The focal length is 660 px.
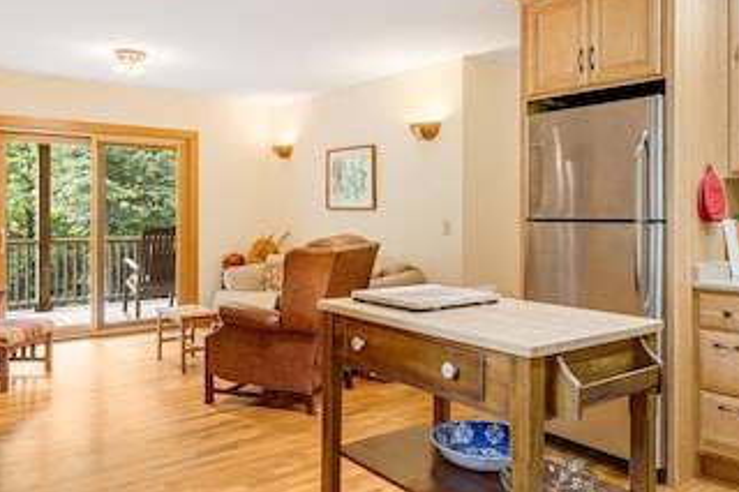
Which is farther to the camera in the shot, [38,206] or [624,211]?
[38,206]

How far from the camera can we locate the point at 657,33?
2807mm

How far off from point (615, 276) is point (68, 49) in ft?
13.0

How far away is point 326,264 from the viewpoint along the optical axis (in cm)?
359

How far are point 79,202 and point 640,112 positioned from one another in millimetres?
4978

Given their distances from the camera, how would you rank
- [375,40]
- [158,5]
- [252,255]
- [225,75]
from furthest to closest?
1. [252,255]
2. [225,75]
3. [375,40]
4. [158,5]

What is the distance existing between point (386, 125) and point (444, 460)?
3.86 m

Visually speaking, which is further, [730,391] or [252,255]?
[252,255]

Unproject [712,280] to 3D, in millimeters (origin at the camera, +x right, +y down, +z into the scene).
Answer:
(1539, 149, 2957)

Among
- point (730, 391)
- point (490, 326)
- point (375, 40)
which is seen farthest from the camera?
point (375, 40)

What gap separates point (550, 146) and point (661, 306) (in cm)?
91

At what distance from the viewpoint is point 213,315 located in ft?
16.2

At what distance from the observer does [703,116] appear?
9.64ft

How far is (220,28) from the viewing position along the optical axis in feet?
13.5

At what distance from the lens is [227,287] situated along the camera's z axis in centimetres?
610

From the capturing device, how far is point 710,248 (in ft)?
9.90

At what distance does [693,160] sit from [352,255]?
1789mm

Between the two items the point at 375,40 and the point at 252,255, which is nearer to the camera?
the point at 375,40

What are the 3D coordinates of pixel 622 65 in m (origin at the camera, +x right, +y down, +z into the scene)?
(1.15, -0.82, 2.94)

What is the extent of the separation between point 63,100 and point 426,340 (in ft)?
16.7

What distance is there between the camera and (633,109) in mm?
2863

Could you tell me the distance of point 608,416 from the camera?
306 centimetres

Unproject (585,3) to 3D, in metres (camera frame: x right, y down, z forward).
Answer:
(1.03, -1.16, 3.08)
